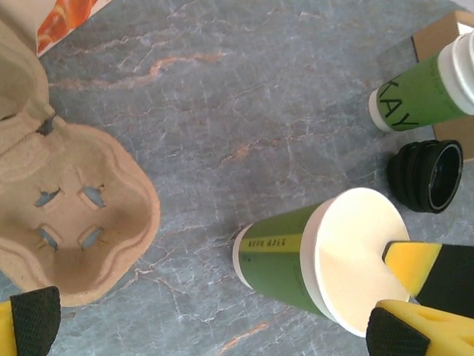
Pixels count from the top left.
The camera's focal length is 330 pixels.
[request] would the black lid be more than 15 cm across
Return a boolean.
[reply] False
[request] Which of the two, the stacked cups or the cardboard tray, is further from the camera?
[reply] stacked cups
